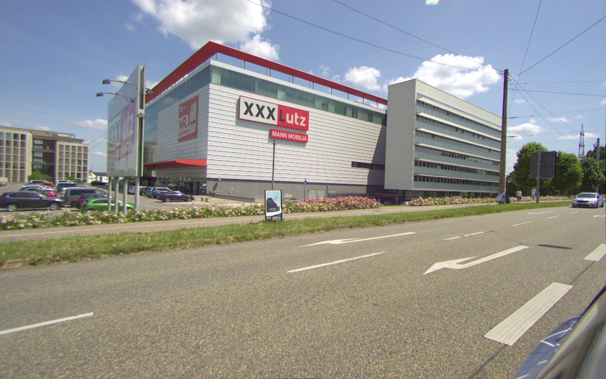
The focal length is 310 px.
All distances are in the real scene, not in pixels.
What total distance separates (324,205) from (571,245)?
11.5m

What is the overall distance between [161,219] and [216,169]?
158ft

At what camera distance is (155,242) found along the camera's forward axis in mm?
7585

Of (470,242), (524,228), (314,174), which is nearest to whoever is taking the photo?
(470,242)

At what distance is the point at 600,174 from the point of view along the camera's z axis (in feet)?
187

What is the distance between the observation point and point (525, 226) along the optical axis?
41.2 feet

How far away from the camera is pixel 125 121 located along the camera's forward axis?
14062 mm

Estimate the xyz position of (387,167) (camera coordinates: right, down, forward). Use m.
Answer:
(21.70, -4.39, 77.08)

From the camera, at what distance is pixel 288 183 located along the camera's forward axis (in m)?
70.4

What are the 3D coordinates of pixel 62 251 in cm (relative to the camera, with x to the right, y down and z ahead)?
(-487, 129, 644)

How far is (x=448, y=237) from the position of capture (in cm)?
974

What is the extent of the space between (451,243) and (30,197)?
3512cm

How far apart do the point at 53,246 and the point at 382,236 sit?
8.42 m

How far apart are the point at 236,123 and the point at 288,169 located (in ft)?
50.0

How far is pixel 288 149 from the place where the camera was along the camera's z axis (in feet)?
230

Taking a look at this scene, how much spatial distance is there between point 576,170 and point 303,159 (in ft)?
161

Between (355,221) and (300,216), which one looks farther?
(300,216)

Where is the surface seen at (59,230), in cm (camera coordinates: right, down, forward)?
(-717, 128, 937)

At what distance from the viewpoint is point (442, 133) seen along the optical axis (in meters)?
77.7

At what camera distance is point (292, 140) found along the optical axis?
7060cm

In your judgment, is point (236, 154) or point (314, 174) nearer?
point (236, 154)

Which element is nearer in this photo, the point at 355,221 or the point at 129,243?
the point at 129,243

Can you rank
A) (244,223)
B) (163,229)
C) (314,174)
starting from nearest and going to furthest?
(163,229)
(244,223)
(314,174)
